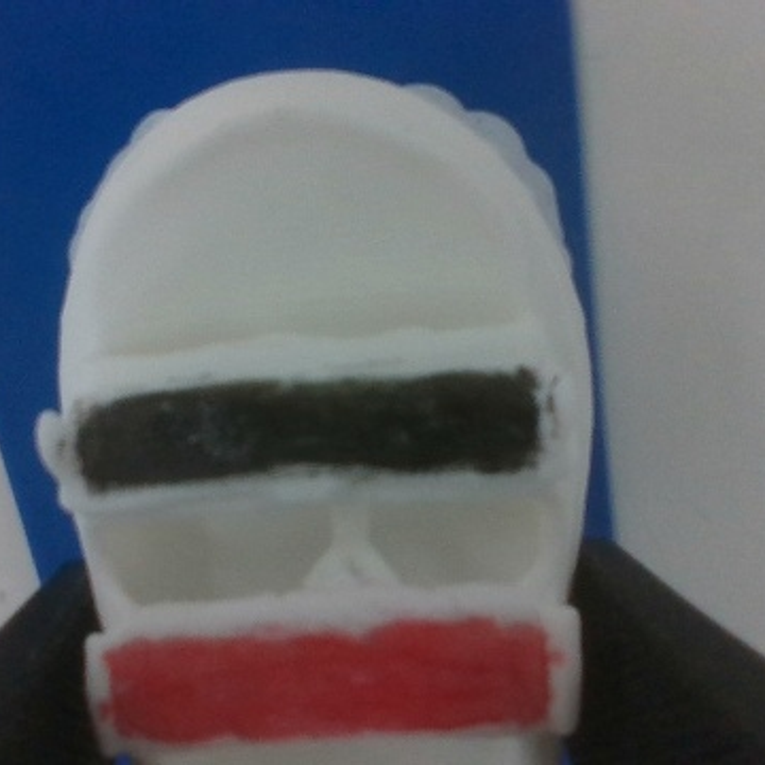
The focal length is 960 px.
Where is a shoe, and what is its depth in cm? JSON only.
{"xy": [317, 277], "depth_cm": 10.3}
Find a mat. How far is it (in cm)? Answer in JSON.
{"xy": [1, 128], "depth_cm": 14.5}
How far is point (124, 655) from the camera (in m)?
0.09
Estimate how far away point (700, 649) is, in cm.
9.0
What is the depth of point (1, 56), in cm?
14.2
